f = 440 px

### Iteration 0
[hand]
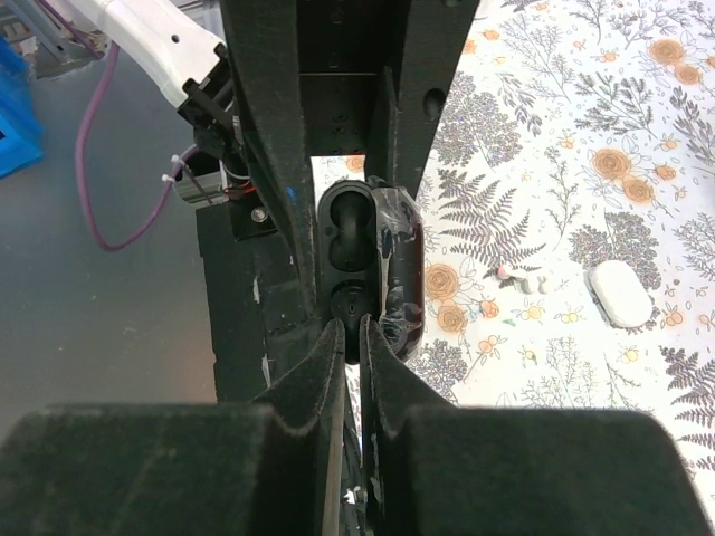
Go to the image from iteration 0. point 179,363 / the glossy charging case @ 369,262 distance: 37.2 centimeters
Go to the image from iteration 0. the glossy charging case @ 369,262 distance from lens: 15.5 centimeters

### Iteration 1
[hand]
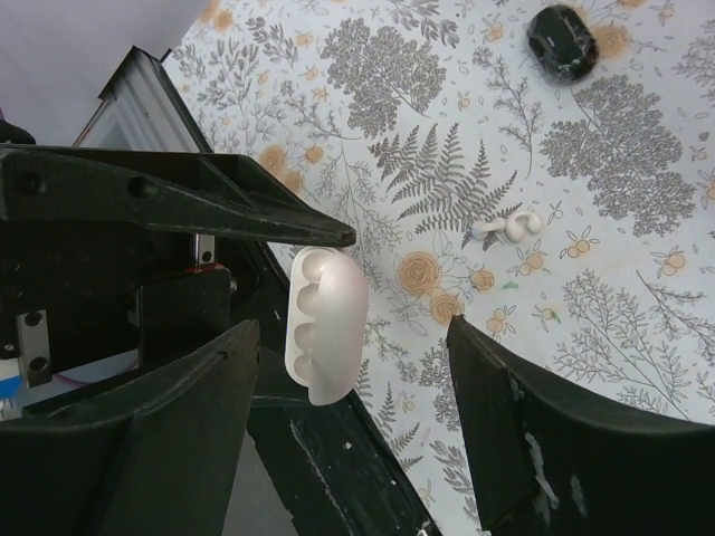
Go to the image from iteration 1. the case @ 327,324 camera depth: 17.4 centimeters
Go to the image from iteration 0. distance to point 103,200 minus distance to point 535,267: 9.2 centimeters
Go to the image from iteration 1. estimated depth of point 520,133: 36.8 centimeters
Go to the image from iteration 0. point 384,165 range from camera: 15.7 centimeters
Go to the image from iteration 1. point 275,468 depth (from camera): 44.1 centimeters
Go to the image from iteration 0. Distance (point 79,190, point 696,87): 75.8 centimeters
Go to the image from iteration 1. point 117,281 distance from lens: 18.6 centimeters
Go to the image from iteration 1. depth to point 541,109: 36.3 centimeters
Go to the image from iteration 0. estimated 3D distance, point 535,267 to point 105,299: 47.3 centimeters
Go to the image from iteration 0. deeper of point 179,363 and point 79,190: point 79,190
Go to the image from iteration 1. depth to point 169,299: 20.8 centimeters
